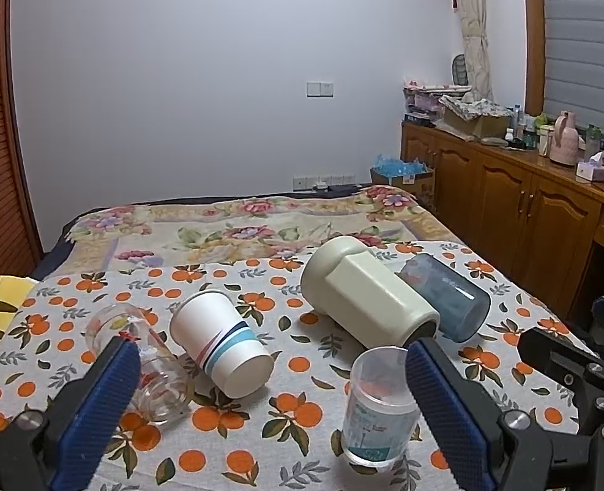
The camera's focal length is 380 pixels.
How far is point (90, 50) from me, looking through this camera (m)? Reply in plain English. Point (90, 50) has a depth from the camera of 1.702 metres.
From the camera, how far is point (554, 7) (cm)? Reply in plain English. From the viewpoint of this photo, point (554, 7) is 142.2 centimetres away.
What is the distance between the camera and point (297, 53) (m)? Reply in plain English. The range from the camera to point (297, 53) is 2.060 metres.
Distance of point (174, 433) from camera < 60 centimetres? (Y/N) Y
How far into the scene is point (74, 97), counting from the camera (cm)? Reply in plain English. The z-distance from the camera to point (74, 97) is 178.6 centimetres.
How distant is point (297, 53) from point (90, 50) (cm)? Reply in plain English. The vector from point (90, 50) to point (297, 53) has a length of 124.3 centimetres.
